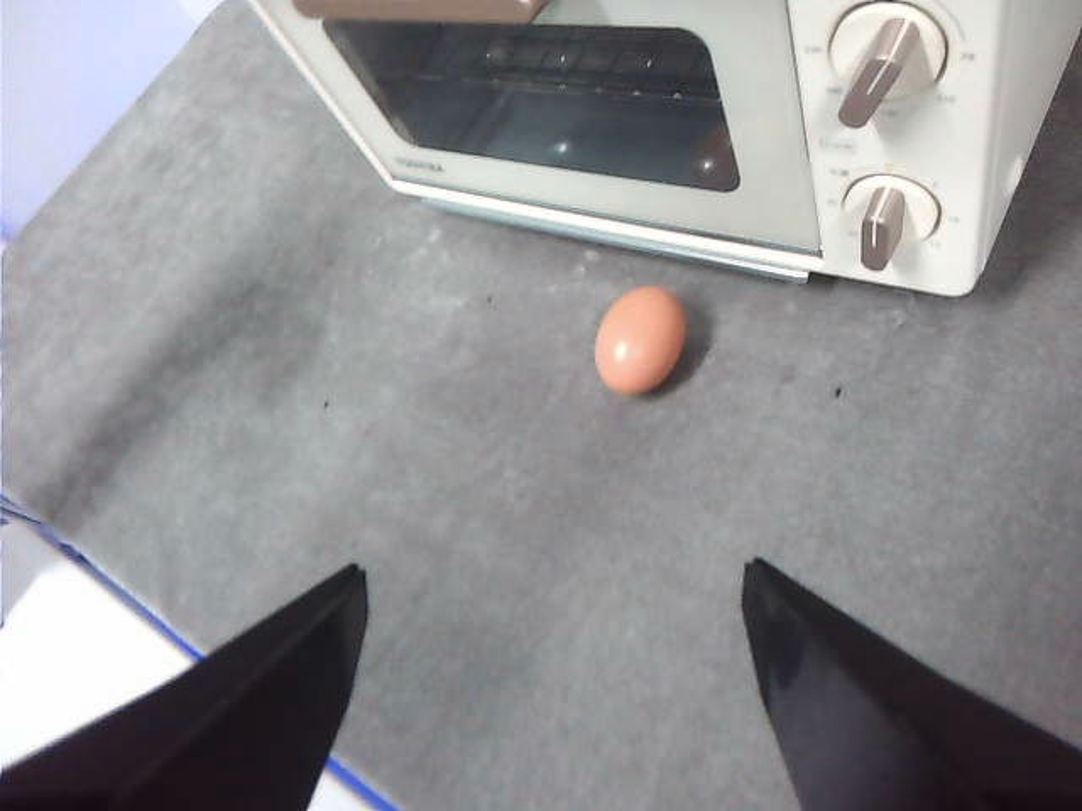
- From this photo, how wide is the egg? Use a full sentence.
- To fit around the egg, the fingers should spread 4.3 centimeters.
- Compare the egg with the toaster oven: which one is closer to the camera? Use a full sentence.
- In the depth comparison of the egg and the toaster oven, the closer one is the toaster oven.
- what is distance between the toaster oven at x=790, y=139 and the egg at x=644, y=325
Use a full sentence.
- The estimated distance from the egg at x=644, y=325 to the toaster oven at x=790, y=139 is 11.1 centimeters.
